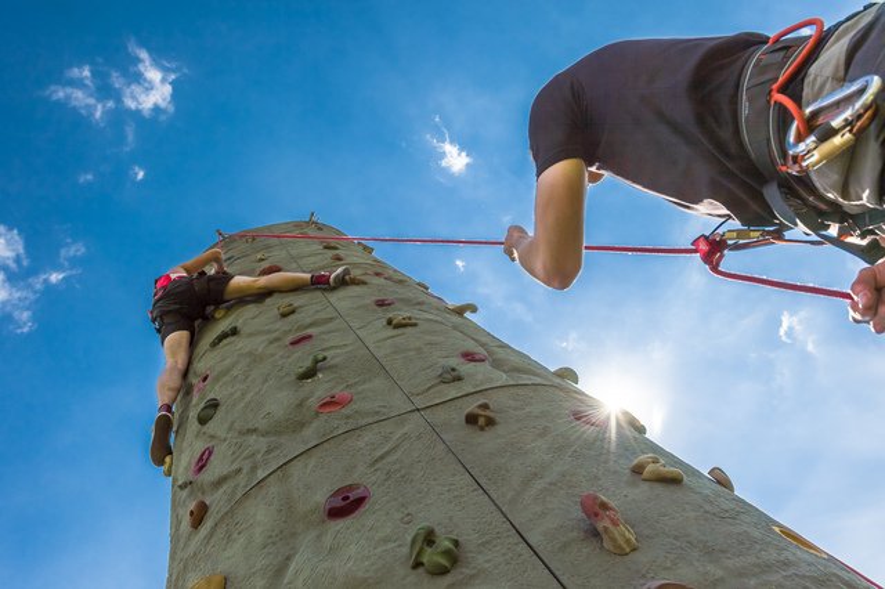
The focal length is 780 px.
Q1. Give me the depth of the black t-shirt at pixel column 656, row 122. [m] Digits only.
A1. 1.48

